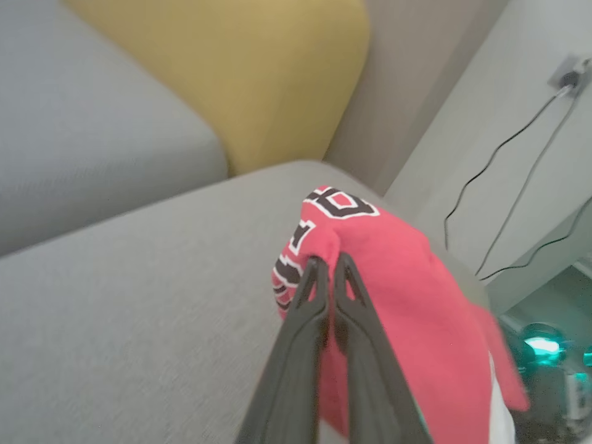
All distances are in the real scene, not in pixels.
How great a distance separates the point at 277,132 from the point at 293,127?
4.0 centimetres

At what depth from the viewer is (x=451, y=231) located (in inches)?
36.93

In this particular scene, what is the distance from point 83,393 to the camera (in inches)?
9.73

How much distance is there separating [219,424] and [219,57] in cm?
72.0

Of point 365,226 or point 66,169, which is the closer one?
point 365,226

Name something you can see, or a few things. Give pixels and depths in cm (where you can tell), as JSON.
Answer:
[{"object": "black-and-white lettering", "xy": [336, 206], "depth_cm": 13.2}, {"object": "cloth", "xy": [410, 302]}]

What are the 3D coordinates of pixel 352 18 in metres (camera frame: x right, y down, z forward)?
(0.115, -0.416, 0.614)

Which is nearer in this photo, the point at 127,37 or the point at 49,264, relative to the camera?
the point at 49,264

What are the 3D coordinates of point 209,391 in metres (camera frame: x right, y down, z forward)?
(-0.077, 0.153, 0.272)

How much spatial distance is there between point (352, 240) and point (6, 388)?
29.6 centimetres

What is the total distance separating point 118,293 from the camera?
318mm

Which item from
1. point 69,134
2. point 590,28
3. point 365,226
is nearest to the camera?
point 365,226

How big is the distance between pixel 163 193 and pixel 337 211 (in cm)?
55.6

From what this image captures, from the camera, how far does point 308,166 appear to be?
646mm

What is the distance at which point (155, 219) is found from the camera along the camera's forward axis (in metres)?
0.410

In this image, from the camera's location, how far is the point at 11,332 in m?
0.267

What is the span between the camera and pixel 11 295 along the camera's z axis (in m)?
0.292

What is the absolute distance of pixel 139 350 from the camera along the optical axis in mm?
282
